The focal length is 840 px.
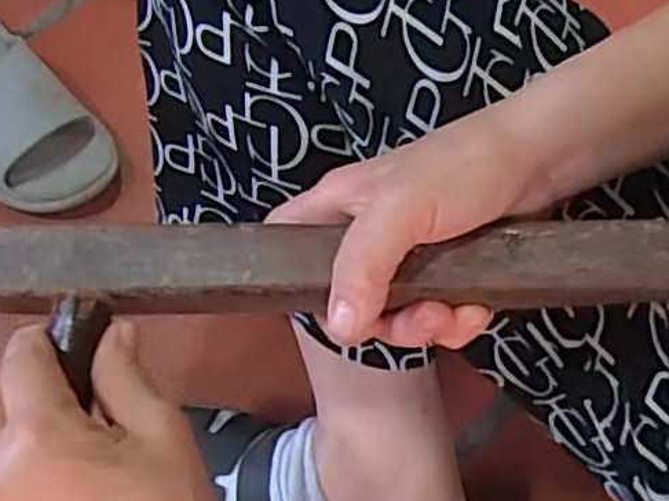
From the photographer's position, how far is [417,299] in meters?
0.332

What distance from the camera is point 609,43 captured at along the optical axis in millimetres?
340

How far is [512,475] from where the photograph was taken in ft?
1.928

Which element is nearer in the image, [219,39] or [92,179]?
[219,39]

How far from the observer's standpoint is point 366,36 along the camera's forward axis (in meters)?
0.368

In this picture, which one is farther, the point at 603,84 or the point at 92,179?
the point at 92,179

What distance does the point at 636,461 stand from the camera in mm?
409

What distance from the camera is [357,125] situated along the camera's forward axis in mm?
385

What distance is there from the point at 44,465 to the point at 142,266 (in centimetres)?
10.0

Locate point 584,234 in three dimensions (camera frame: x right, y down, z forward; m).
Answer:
(0.091, -0.006, 0.319)

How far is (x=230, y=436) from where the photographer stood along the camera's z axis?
53.8cm

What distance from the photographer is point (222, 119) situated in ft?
1.345

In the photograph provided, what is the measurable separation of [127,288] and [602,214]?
0.682ft

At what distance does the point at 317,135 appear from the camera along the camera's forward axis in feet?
1.321

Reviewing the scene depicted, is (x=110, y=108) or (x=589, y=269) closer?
(x=589, y=269)

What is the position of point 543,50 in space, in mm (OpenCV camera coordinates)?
(96, -93, 393)

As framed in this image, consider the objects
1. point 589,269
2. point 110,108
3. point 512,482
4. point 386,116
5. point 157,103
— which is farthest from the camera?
point 110,108

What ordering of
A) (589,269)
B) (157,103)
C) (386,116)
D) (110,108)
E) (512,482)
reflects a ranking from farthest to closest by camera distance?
1. (110,108)
2. (512,482)
3. (157,103)
4. (386,116)
5. (589,269)

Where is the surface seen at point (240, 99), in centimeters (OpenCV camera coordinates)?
(-4.5, -7.2, 39.8)

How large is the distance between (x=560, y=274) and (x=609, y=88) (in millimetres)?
75

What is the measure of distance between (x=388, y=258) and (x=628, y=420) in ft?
0.520

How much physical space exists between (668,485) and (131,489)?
0.253 m

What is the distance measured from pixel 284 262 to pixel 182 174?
0.168m
